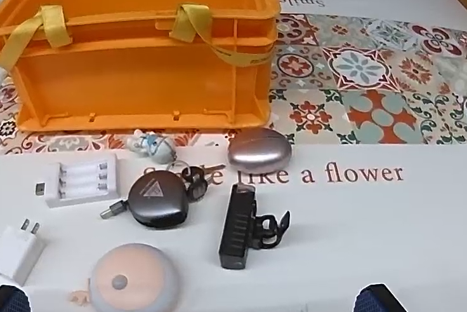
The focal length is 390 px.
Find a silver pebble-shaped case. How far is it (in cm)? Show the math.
Position in the image: (259, 150)
Opposite edges: (228, 153), (292, 149)
Size in the image = sqrt((292 - 228)^2 + (153 - 149)^2) = 64 px
True size: about 6.3 cm
Depth = focal length * true size / size in the image = 390 * 6.3 / 64 = 38.4 cm
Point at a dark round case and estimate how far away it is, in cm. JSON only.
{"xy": [159, 201], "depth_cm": 33.8}
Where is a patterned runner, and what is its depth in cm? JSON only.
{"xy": [377, 95], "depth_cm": 45.1}
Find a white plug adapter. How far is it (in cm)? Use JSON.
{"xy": [16, 252], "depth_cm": 31.9}
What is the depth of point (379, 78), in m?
0.472
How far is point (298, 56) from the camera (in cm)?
50.9
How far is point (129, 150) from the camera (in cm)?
41.4
